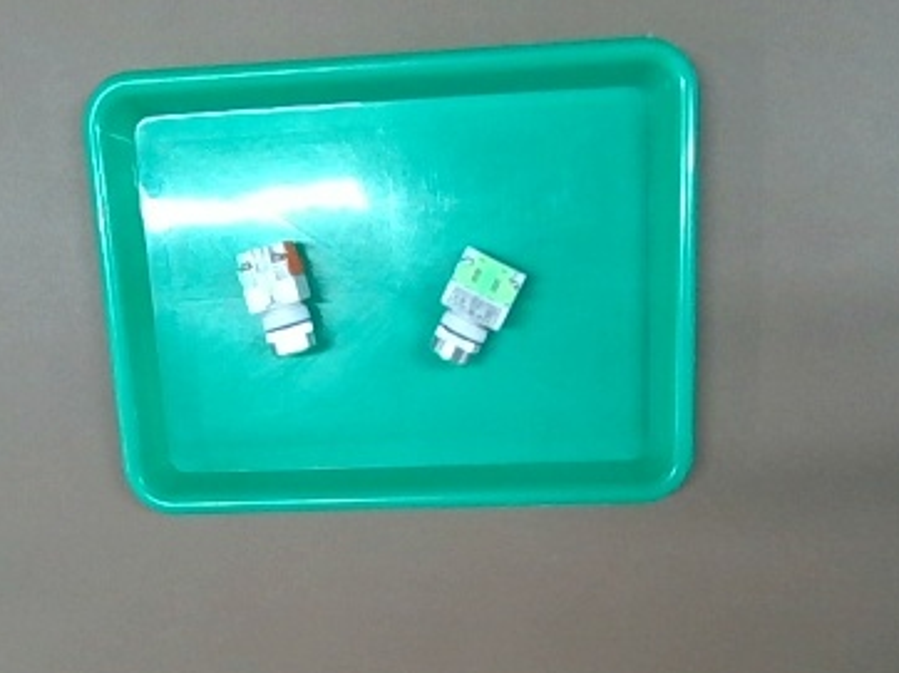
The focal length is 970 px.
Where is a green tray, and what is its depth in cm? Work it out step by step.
Pixel: (535, 155)
Opposite edges: (105, 293), (690, 267)
Span in pixels = sqrt((690 - 105)**2 + (293 - 267)**2) = 586 px
Actual span ~ 33.5 cm
Depth = focal length * actual span / span in pixels = 970 * 33.5 / 586 = 55.5 cm
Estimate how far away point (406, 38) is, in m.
0.536
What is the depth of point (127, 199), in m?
0.561
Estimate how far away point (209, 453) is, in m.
0.602
